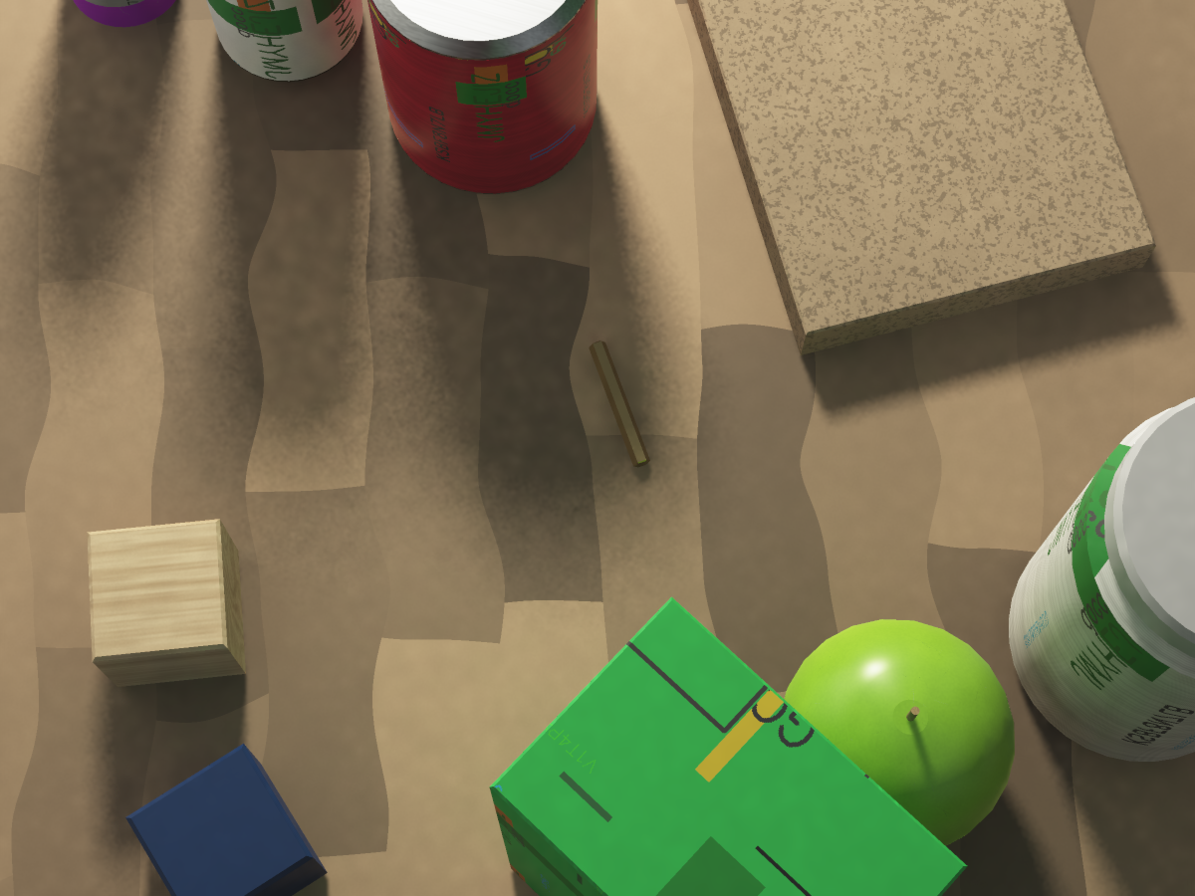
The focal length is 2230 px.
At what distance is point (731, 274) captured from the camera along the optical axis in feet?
2.550

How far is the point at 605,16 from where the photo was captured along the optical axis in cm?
80.7

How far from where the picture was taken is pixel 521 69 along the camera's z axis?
69.6 cm

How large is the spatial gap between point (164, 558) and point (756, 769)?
0.235 meters

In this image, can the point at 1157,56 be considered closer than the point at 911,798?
No

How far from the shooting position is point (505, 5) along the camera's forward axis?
26.97 inches

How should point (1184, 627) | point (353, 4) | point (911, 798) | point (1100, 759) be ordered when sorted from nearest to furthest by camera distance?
point (1184, 627) → point (911, 798) → point (1100, 759) → point (353, 4)

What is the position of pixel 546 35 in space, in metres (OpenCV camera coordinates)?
(-0.016, -0.127, 0.686)

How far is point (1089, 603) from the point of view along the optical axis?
2.058 ft

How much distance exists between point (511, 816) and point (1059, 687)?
207 mm

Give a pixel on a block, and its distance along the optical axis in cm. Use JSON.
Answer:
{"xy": [226, 834], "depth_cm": 67.7}

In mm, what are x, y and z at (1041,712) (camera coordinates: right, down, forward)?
(144, 86, 725)

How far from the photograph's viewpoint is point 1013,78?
0.777 m

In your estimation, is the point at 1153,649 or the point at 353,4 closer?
the point at 1153,649

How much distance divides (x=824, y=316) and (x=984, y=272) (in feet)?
0.187

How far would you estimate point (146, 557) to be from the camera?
0.702 m

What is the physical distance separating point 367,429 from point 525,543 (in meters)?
0.067

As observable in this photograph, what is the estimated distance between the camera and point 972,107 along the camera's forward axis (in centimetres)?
77.3
